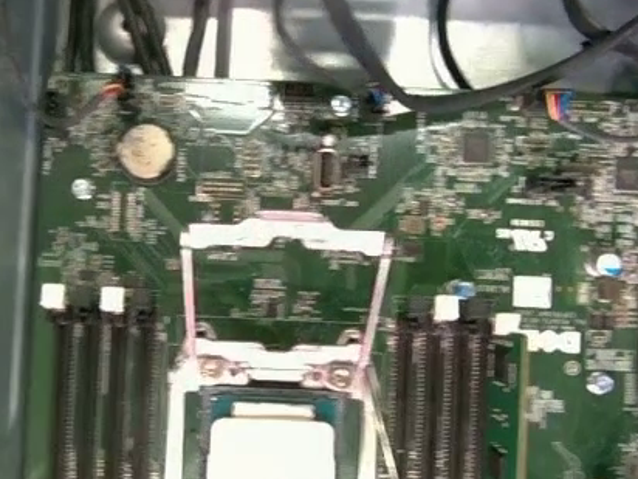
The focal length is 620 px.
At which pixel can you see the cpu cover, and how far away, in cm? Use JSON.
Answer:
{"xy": [242, 236], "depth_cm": 22.2}

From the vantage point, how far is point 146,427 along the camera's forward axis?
215 mm

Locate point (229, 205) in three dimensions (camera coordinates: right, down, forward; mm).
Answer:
(-33, -13, 227)

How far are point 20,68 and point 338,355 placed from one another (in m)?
0.149

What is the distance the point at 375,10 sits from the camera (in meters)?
0.253

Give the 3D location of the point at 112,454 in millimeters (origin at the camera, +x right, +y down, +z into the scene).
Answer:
(-74, 78, 213)

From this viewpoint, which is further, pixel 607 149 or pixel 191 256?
pixel 607 149

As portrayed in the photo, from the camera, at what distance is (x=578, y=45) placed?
10.22 inches

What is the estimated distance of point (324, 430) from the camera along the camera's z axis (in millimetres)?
214

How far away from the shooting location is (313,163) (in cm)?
22.9

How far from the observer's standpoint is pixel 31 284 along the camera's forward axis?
0.705ft

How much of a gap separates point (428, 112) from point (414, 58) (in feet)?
0.129

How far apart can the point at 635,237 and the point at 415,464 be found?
118 millimetres

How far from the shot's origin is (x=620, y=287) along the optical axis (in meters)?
0.237

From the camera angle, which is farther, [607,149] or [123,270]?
[607,149]

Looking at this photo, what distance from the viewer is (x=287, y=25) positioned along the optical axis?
0.248 meters

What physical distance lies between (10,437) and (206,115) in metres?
0.136
